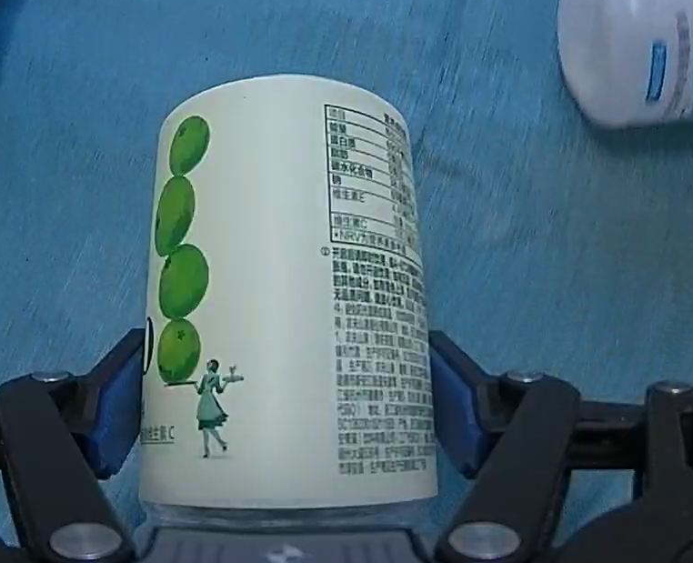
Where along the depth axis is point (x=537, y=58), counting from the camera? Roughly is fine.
23cm
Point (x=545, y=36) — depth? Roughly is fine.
24cm
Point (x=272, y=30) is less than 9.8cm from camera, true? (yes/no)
no
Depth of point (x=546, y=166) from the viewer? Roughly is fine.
22cm
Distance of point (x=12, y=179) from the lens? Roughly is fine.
21cm
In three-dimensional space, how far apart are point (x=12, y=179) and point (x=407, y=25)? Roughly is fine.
15cm
